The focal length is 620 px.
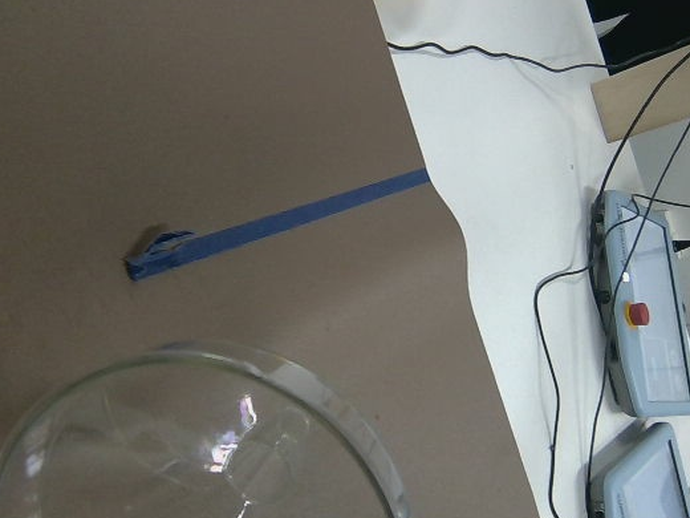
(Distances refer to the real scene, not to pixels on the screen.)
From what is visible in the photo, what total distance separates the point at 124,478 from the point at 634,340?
2.283 ft

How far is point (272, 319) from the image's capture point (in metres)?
0.305

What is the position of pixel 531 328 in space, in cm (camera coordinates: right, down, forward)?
(20.3, 7.6, 66.9)

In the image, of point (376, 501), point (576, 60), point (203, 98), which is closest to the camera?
point (376, 501)

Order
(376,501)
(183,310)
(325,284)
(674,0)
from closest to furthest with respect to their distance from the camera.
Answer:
(376,501), (183,310), (325,284), (674,0)

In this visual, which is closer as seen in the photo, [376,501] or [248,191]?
[376,501]

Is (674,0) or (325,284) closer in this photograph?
(325,284)

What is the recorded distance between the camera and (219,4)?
31.8cm

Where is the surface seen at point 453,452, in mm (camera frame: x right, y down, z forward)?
(66, 118, 378)

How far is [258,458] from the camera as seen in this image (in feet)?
0.736

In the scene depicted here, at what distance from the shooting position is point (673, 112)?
82.2 cm

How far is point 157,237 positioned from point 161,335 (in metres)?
0.042

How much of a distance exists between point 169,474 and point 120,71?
172mm

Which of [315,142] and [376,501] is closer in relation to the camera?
[376,501]

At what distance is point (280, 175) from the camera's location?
0.325m

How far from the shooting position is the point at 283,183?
32.5 centimetres

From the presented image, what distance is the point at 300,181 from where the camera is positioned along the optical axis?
33.3cm

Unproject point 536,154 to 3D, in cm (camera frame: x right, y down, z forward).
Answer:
(23.5, -12.8, 74.7)

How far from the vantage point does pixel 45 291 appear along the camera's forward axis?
0.778 ft

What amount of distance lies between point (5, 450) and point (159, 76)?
0.556ft

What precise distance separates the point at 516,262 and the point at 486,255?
0.056m

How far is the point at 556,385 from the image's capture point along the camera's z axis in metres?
0.659

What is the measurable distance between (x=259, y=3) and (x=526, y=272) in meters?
0.454
